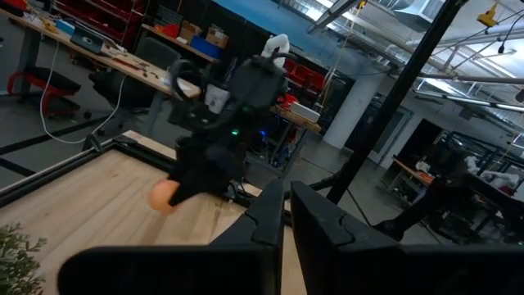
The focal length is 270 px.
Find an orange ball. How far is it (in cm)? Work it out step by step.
Pixel: (164, 188)
Edges: (162, 212), (164, 179)
Size in the image = √((164 - 162)² + (212 - 179)²) = 33 px
Actual size ≈ 4.7 cm
Distance = focal length · actual size / size in the image = 270 · 4.7 / 33 = 38.5 cm
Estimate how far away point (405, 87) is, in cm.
76.4
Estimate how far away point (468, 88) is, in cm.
455.5
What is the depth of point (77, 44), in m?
2.02
